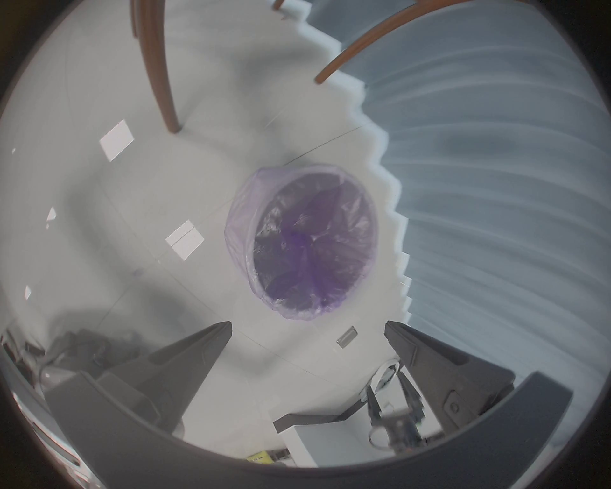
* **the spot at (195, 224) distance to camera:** 344 mm.
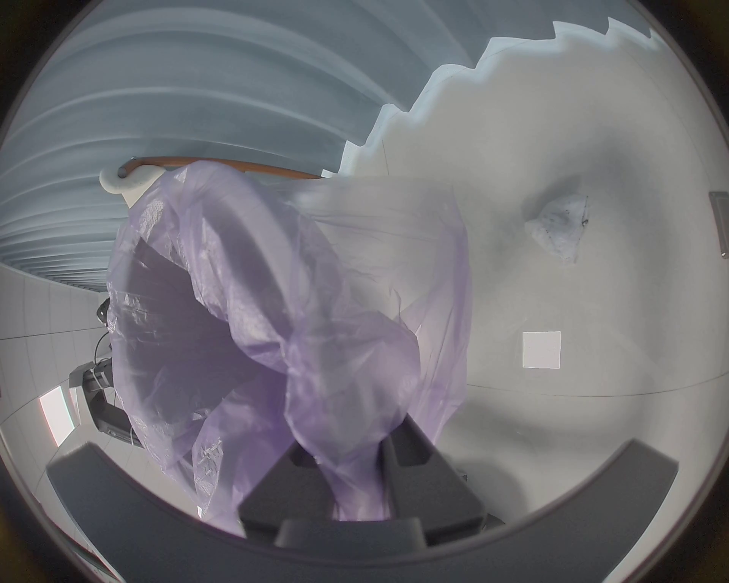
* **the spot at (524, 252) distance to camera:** 302 mm.
